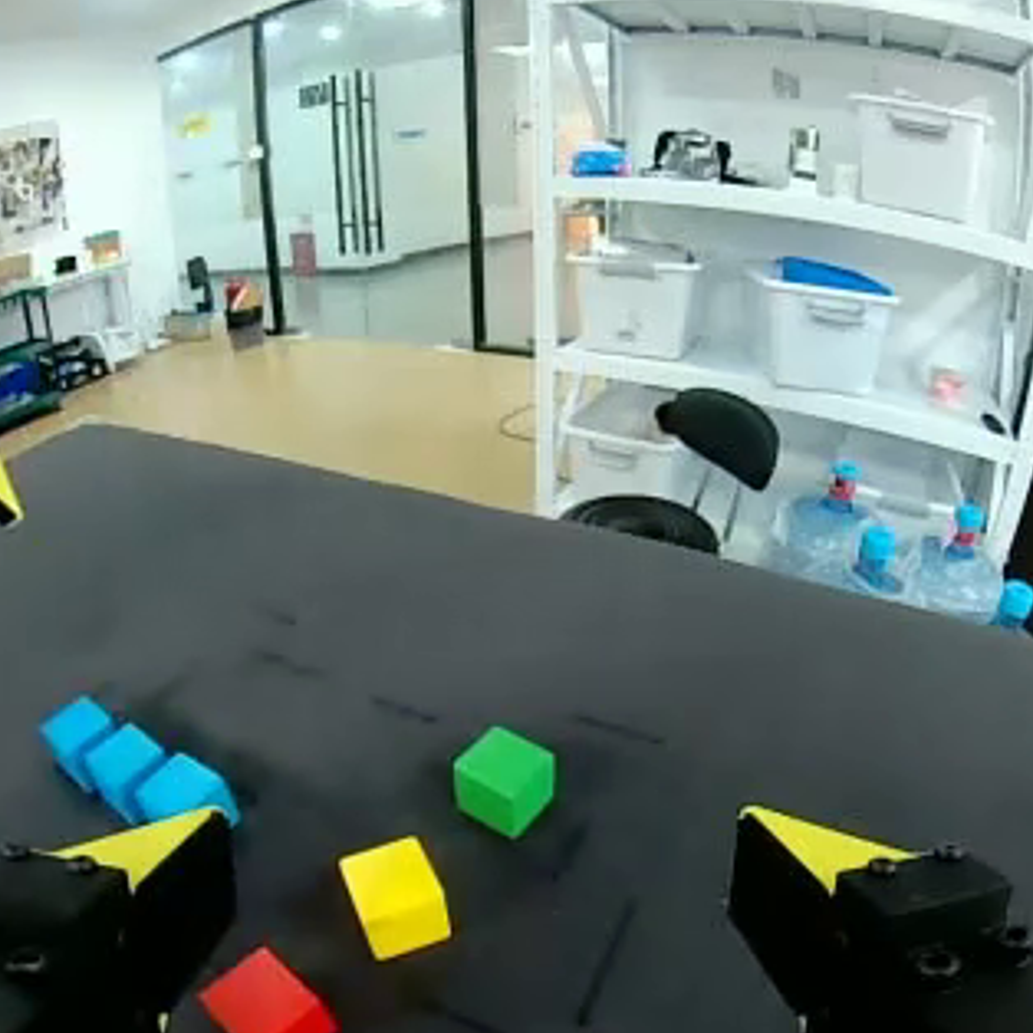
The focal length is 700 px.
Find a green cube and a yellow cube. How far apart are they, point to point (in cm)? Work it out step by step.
Green cube: pixel (504, 771), depth ≈ 26.9 cm
Yellow cube: pixel (396, 893), depth ≈ 22.0 cm
Difference across the image ≈ 4.9 cm
Depth difference = 26.9 - 22.0 = 4.9 cm
Total distance = √(difference across the image² + depth difference²) = √(4.9² + 4.9²) = 6.9 cm
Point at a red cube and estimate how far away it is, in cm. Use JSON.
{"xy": [258, 1001], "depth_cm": 18.1}
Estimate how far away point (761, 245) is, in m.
1.551
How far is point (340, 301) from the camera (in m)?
3.776
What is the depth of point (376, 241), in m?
3.503
